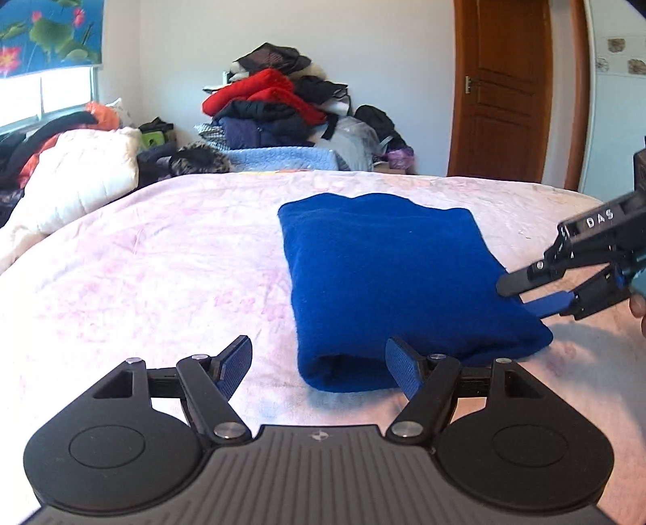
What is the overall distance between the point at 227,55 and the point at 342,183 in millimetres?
2166

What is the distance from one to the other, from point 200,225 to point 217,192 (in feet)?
0.43

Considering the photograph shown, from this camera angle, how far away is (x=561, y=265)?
143 mm

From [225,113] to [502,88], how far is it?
79.68 inches

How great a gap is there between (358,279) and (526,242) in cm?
29.3

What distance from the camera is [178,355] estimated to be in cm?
19.8

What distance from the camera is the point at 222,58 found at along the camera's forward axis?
1884 mm

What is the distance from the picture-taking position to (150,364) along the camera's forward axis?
0.616ft

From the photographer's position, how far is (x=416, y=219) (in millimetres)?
328

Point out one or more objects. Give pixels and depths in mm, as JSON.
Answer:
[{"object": "pink floral bedspread", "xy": [161, 258], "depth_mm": 314}, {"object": "wooden door", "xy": [504, 89], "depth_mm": 1697}, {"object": "blue garment", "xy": [387, 282], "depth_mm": 213}, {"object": "white quilted jacket", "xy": [81, 181], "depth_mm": 433}]

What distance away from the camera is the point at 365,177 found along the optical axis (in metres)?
0.57

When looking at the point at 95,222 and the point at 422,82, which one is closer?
the point at 95,222

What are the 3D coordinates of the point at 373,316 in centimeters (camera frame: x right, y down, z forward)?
(3.3, 2.9, 18.2)

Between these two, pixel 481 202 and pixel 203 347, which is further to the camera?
pixel 481 202

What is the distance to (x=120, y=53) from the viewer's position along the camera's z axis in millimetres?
1649

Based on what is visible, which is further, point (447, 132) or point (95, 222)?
point (447, 132)

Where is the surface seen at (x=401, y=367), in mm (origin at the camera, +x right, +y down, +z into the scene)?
(32, 39, 110)

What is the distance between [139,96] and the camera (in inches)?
81.20
